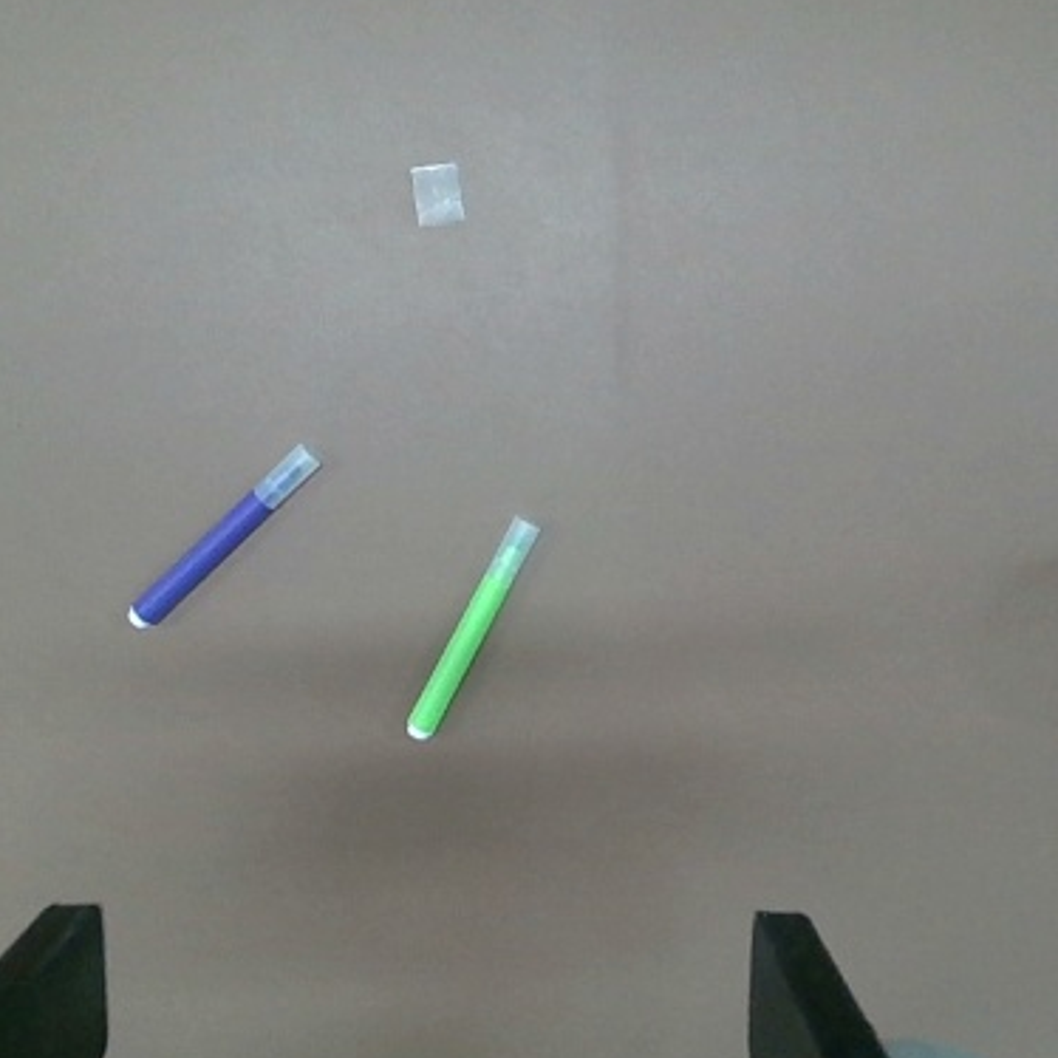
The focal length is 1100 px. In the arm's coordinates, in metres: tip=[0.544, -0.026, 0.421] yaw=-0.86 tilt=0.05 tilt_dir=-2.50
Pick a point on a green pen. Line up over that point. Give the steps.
Green pen: pixel (473, 626)
Where the gripper would land: (485, 524)
Offset right in the image ≈ -0.007 m
Offset up in the image ≈ -0.052 m
Image right, in the arm's axes = (cos(yaw), sin(yaw)) = (cos(-0.86), sin(-0.86)) = (0.652, -0.758)
Image up, in the arm's axes = (-sin(yaw), cos(yaw)) = (0.758, 0.652)
Move = offset right · image right + offset up · image up = -0.007 · (0.652, -0.758) + (-0.052) · (0.758, 0.652) = (-0.044, -0.029) m
Goal = tip + move = (0.544, -0.026) + (-0.044, -0.029) = (0.500, -0.055) m
Distance to move = √((-0.044)² + (-0.029)²) = 0.053 m
Already lined up (within 0.02 m)? 0.053 ≥ 0.02, so no
